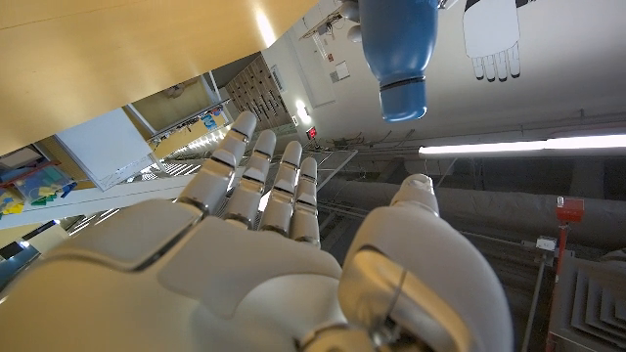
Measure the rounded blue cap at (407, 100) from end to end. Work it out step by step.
Real span ≈ 4.3 cm
Endpoints: (382, 104), (425, 99)
Span in pixels = √((425 - 382)² + (104 - 99)²) = 43 px
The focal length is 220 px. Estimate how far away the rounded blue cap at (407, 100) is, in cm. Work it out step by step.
Depth = focal length × real span / span in pixels = 220 × 4.3 / 43 = 22.0 cm
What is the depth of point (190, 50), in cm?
118.1
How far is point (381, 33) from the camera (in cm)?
20.8
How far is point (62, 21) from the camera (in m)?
0.530
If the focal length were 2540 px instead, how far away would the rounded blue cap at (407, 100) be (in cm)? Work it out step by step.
Depth = focal length × real span / span in pixels = 2540 × 4.3 / 43 = 254.0 cm
